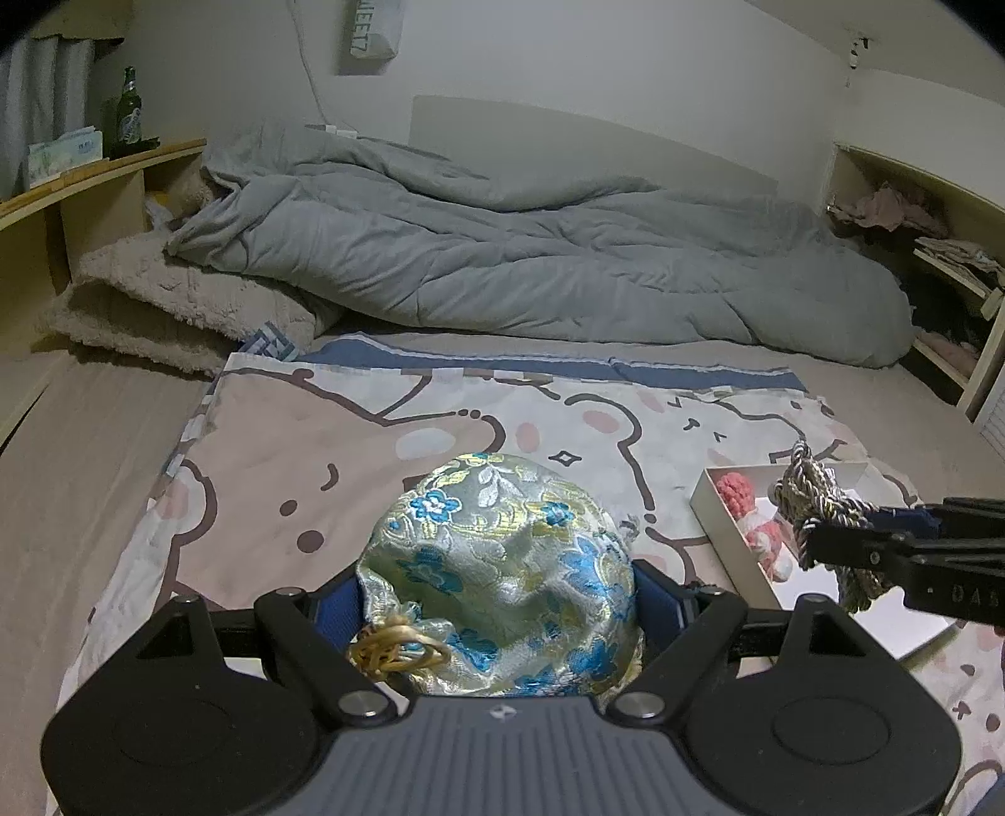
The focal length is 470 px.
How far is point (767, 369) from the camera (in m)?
0.810
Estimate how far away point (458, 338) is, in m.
0.749
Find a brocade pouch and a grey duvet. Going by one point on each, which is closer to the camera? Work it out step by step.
Brocade pouch: at (503, 565), depth: about 12.1 cm
Grey duvet: at (534, 263), depth: about 77.8 cm
Compare the depths: 12.1 < 77.8
Closer: brocade pouch
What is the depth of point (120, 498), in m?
0.377
